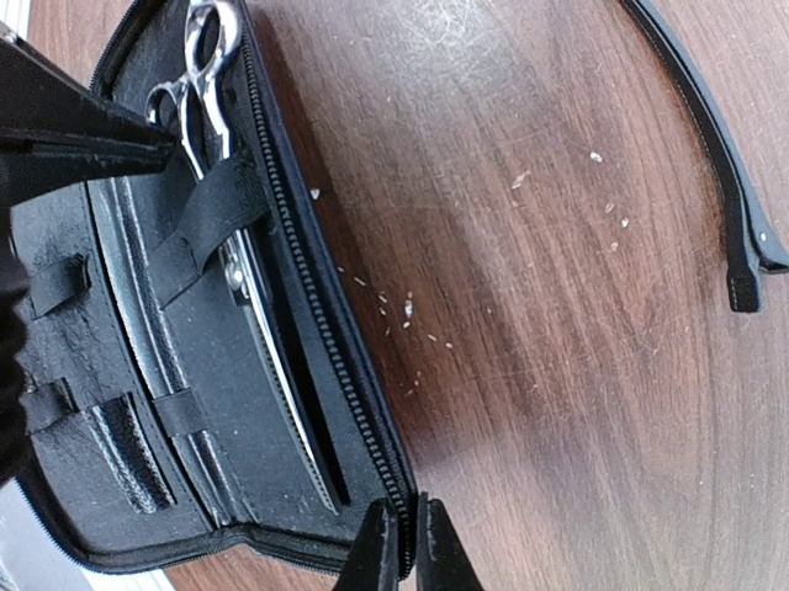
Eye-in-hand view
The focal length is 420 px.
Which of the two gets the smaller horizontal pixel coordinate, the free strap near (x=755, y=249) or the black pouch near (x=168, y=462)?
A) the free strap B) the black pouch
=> B
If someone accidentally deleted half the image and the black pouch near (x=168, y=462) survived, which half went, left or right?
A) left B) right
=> B
